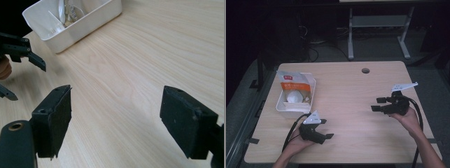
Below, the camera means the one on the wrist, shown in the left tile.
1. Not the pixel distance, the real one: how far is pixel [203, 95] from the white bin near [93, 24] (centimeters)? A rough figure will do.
Somewhere around 28 centimeters.
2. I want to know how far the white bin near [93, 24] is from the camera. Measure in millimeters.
About 372 millimeters from the camera.
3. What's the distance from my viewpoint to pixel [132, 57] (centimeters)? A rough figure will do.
The camera is 29 centimeters from pixel [132, 57].
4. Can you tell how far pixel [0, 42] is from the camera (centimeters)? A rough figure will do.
About 26 centimeters from the camera.
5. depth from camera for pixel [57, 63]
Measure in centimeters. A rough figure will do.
Close to 35 centimeters.
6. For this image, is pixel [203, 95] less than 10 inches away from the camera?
yep
